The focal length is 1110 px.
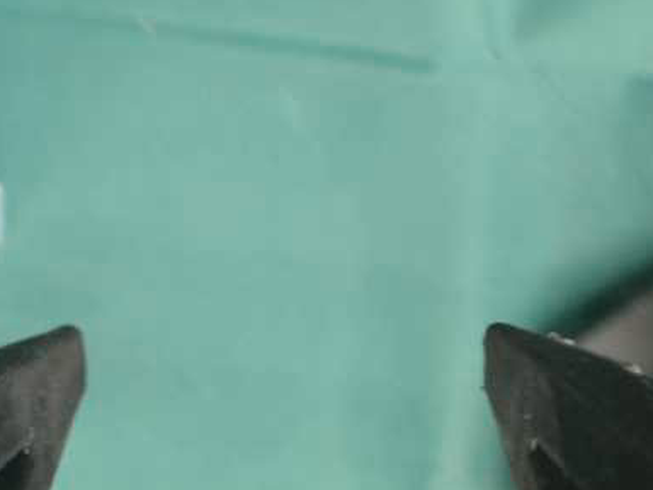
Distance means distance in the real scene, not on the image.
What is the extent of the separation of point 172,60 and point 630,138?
156 millimetres

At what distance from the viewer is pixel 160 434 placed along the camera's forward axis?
42.6 cm

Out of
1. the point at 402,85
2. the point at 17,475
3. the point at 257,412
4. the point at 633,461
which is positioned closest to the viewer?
the point at 633,461

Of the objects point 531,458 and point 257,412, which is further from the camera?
point 257,412

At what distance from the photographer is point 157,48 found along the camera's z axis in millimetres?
374

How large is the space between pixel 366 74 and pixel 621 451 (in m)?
0.274

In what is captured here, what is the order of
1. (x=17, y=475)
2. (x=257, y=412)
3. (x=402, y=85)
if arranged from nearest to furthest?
(x=17, y=475) → (x=402, y=85) → (x=257, y=412)

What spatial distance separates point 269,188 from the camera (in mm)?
389

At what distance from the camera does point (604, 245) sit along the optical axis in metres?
0.390

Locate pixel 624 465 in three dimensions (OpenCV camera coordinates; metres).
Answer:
(0.030, 0.022, 0.111)

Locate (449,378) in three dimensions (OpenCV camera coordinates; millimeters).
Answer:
(46, 50, 411)

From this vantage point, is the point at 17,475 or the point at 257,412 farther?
the point at 257,412

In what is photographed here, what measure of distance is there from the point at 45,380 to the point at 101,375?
0.929ft

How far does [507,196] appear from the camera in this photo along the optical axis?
1.265 feet

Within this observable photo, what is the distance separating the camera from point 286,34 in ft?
1.216

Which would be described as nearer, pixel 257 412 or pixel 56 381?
pixel 56 381

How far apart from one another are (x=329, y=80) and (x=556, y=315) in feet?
0.385

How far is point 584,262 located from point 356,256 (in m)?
0.080

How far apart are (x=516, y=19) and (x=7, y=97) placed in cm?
17.4

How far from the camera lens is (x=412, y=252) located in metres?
0.395

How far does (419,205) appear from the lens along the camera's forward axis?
389 mm

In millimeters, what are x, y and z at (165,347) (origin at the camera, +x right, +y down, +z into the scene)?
(-60, 39, 413)

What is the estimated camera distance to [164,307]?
40.7 cm
